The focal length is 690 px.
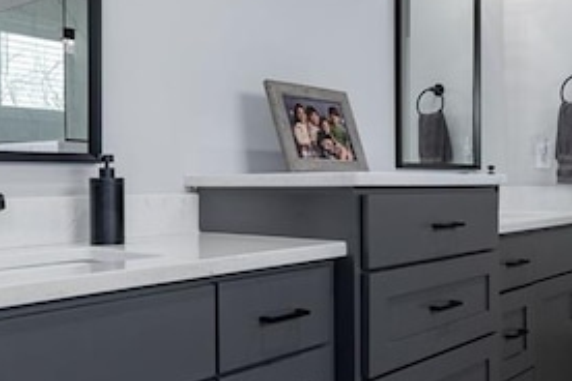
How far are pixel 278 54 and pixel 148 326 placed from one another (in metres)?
1.25

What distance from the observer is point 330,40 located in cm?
247

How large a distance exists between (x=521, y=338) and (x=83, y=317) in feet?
5.35

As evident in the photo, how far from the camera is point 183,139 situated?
199cm

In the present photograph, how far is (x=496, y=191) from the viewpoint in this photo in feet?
6.60

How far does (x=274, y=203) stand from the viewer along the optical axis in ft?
5.78

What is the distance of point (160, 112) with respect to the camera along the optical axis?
76.7 inches

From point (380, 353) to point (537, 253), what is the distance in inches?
41.9

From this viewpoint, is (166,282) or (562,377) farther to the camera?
(562,377)

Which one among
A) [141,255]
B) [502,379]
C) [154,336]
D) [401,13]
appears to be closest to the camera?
[154,336]

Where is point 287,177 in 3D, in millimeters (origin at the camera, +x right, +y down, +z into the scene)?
(8, -33, 1697)

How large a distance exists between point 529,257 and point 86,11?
160 centimetres

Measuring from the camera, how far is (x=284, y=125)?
84.0 inches

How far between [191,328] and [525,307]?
1440 millimetres

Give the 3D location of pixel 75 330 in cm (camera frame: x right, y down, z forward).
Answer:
(-31, 21, 114)

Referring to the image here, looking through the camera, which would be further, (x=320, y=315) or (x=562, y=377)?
(x=562, y=377)

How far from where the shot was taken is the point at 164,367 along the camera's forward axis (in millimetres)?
1252

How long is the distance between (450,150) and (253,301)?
5.99ft

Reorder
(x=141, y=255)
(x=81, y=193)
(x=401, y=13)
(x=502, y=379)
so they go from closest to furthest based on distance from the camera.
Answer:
(x=141, y=255) → (x=81, y=193) → (x=502, y=379) → (x=401, y=13)

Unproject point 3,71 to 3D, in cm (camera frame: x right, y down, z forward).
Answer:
(-62, -27, 168)

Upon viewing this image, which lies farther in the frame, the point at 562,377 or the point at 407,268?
the point at 562,377

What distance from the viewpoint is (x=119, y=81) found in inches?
73.1

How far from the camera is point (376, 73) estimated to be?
2661mm
